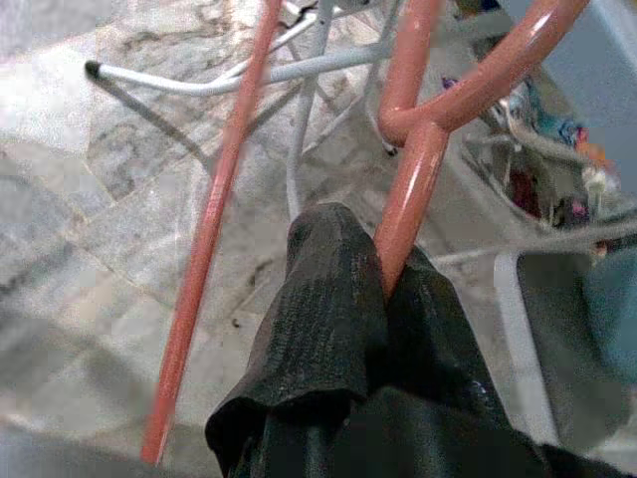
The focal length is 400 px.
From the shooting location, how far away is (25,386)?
63.4 cm

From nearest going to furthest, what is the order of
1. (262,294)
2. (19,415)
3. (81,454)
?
(81,454), (19,415), (262,294)

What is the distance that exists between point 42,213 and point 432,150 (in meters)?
0.81

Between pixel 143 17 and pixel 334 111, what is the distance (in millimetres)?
491

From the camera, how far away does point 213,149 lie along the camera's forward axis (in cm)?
88.4

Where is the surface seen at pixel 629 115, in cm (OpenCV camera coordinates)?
(19.6, -7.3, 24.8)

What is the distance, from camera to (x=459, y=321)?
0.07 metres

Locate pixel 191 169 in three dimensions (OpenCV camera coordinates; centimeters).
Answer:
(-26.2, -13.4, 85.3)

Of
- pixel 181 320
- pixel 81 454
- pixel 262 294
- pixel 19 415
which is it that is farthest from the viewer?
pixel 262 294

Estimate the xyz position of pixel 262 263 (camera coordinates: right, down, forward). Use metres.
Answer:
(-0.114, 0.066, 0.869)

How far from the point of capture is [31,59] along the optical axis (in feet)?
2.51

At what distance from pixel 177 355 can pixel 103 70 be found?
85.7 cm

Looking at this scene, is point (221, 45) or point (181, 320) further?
point (221, 45)

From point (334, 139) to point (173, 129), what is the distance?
400 mm

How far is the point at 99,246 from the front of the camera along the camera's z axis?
735mm

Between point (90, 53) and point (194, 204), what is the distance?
370 mm

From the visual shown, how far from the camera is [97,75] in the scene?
2.654 ft

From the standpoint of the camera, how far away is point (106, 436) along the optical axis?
2.183 feet

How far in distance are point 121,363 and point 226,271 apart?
25.1cm

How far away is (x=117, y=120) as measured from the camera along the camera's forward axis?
2.653ft

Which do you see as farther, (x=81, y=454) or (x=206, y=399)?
(x=206, y=399)

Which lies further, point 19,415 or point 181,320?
point 19,415

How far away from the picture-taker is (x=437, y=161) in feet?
0.24
